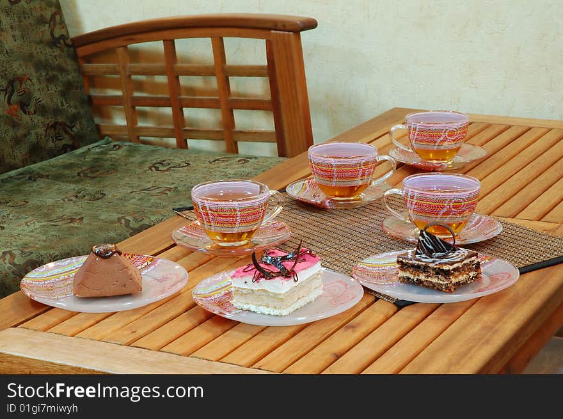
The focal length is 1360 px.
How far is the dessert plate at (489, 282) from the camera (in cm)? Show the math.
Endpoints: (352, 271), (517, 280)
True size ≈ 18.1 cm
Apparent size = √((517 - 352)² + (280 - 271)²) = 165 px
Depth = focal length · true size / apparent size = 1360 · 18.1 / 165 = 149.2 cm
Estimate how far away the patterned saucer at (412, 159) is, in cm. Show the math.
Endpoints: (390, 156), (486, 150)
True size ≈ 13.8 cm
Apparent size = √((486 - 390)² + (156 - 150)²) = 96 px
Depth = focal length · true size / apparent size = 1360 · 13.8 / 96 = 195.5 cm
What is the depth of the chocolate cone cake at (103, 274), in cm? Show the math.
Endpoints: (73, 278), (141, 278)
True size ≈ 7.5 cm
Apparent size = 141 - 73 = 68 px
Depth = focal length · true size / apparent size = 1360 · 7.5 / 68 = 150.0 cm
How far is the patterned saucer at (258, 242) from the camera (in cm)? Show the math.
Endpoints: (171, 238), (290, 236)
True size ≈ 14.3 cm
Apparent size = √((290 - 171)² + (238 - 236)²) = 119 px
Depth = focal length · true size / apparent size = 1360 · 14.3 / 119 = 163.4 cm
